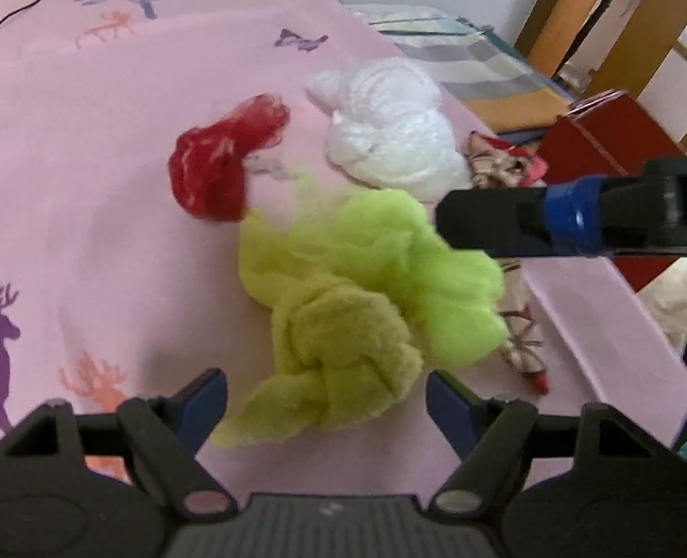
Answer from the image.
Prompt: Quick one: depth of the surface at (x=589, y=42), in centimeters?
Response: 136.6 centimeters

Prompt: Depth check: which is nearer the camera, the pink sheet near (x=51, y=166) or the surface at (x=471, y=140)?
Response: The pink sheet near (x=51, y=166)

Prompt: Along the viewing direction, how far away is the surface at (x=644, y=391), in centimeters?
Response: 22.9 centimeters

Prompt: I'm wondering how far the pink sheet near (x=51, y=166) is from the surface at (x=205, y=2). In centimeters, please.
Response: 26.1 centimeters

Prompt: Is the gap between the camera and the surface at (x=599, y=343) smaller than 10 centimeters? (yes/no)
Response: No

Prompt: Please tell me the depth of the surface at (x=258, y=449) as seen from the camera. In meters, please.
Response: 0.167 meters

